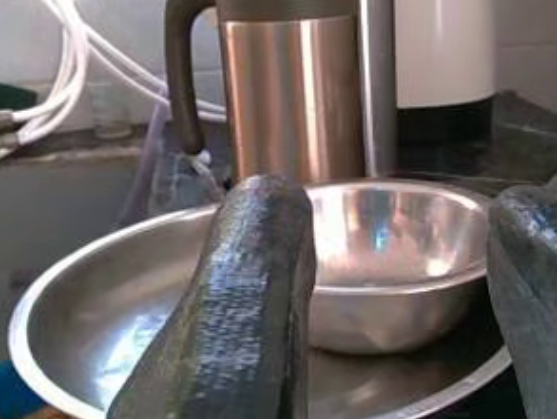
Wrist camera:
Of the spot at pixel 421,370 and the spot at pixel 436,88, the one nearer the lens is the spot at pixel 421,370.
The spot at pixel 118,90 is at a depth of 67.1 centimetres.
In this image, the depth of the spot at pixel 491,69 is roughly 60.7 centimetres.
The depth of the spot at pixel 396,313 is 27.2 centimetres.
